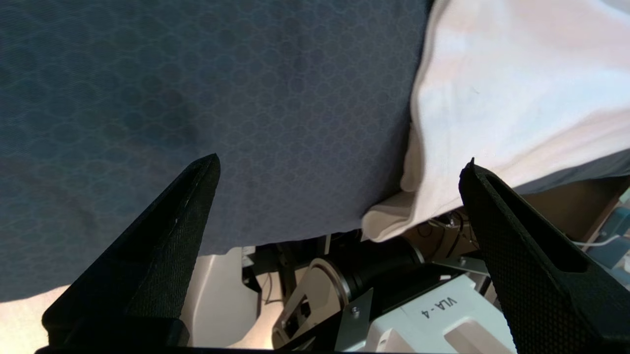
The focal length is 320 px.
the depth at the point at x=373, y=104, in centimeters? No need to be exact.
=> 18 cm
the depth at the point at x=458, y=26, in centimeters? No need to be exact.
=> 17 cm
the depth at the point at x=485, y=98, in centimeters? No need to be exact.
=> 21 cm
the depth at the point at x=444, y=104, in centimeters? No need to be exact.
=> 20 cm
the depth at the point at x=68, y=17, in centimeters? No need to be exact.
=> 10 cm
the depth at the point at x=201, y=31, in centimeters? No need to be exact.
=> 12 cm
